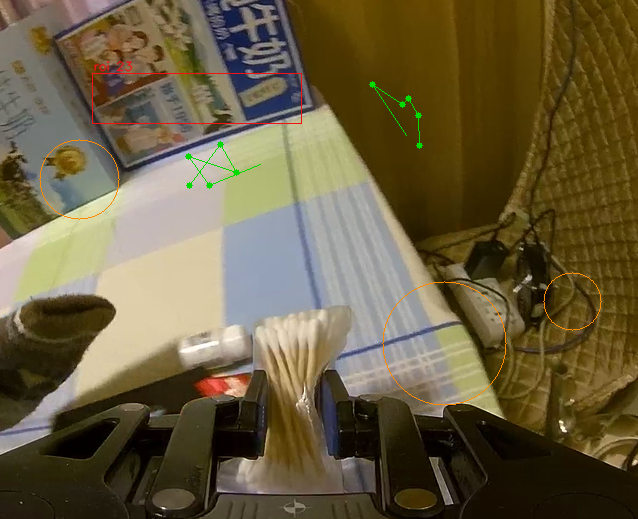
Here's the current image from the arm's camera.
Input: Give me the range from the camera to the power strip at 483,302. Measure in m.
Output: around 0.601 m
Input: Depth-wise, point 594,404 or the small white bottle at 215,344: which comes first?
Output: the small white bottle at 215,344
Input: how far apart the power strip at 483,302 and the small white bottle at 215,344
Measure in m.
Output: around 0.460 m
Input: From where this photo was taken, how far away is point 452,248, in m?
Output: around 0.745 m
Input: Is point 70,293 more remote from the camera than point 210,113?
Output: no
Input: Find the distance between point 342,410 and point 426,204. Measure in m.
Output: around 0.765 m
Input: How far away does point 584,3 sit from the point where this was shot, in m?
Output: around 0.412 m
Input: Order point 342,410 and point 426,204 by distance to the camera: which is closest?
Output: point 342,410
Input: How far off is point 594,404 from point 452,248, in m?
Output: around 0.381 m
